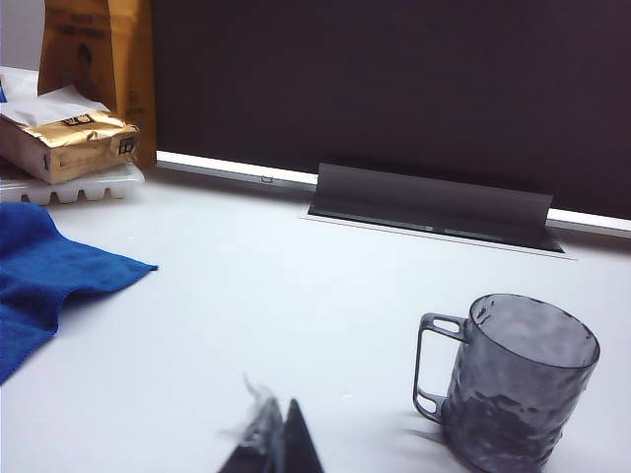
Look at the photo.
The forward offset of the cup from the gripper's fingertips along the tool axis is twelve centimetres.
Centering the tool tip on the cup calls for a sideways translation of twelve centimetres to the right.
